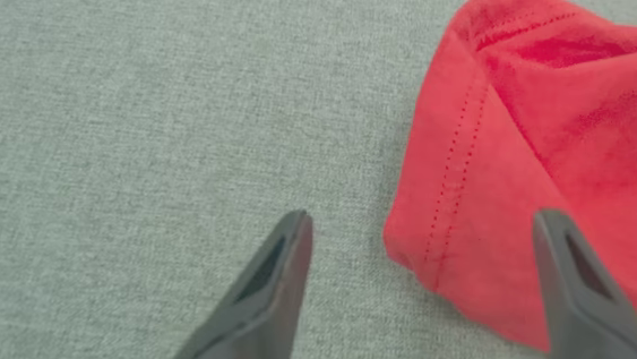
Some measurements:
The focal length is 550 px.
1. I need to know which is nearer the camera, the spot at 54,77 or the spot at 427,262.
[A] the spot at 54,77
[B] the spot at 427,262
B
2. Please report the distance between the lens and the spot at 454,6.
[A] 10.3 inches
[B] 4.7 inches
A
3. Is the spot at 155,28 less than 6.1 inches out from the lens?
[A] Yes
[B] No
B
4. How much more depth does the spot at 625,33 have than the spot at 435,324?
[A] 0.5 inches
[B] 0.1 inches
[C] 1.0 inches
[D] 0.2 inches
C
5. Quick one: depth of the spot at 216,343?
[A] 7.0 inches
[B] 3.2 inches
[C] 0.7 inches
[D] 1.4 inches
B
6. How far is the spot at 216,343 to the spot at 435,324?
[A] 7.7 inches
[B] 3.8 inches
B
